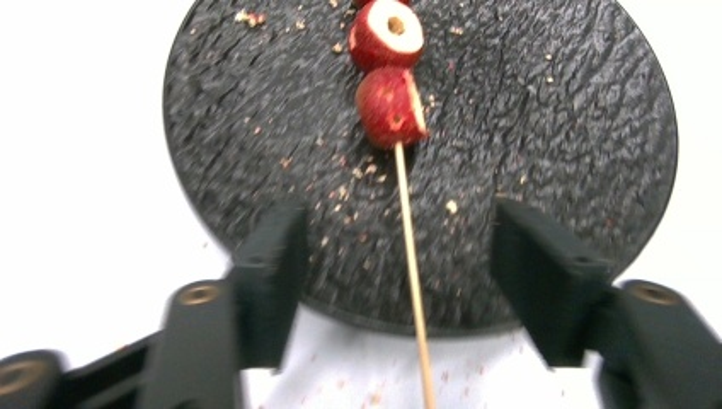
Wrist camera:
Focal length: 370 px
**Question:** Please tell me the depth of point 547,375 as seen from the camera. Give it in metres.
**Answer:** Approximately 0.133 meters.

**Question:** Please tell me the depth of the free skewer seen at 412,263 as seen from the camera. Give it in metres.
**Answer:** Approximately 0.126 meters.

**Question:** Please tell me the depth of point 307,94 as seen from the camera. Give it in metres.
**Answer:** Approximately 0.159 meters.

**Question:** Please tell me the depth of point 89,382 as seen from the camera. Give it in metres.
**Answer:** Approximately 0.060 meters.

**Question:** Please tell me the depth of point 295,137 as seen from the camera. Give it in metres.
**Answer:** Approximately 0.150 meters.

